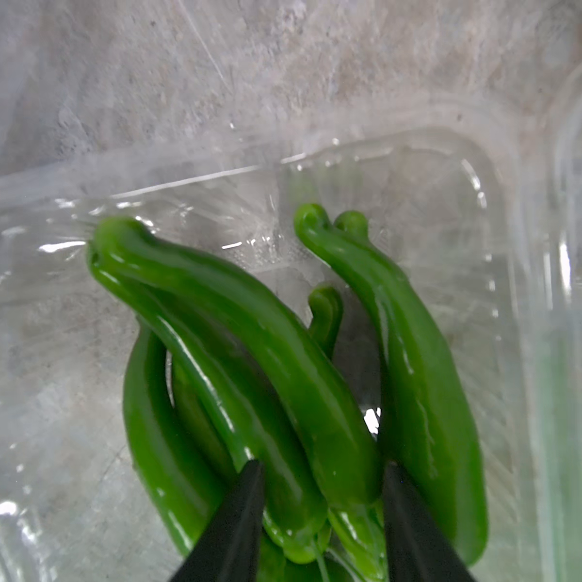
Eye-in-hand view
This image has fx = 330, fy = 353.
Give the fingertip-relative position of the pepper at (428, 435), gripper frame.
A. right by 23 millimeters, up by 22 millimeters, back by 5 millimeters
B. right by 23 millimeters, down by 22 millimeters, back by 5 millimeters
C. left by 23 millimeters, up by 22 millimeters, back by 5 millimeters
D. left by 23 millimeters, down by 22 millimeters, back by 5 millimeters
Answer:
A
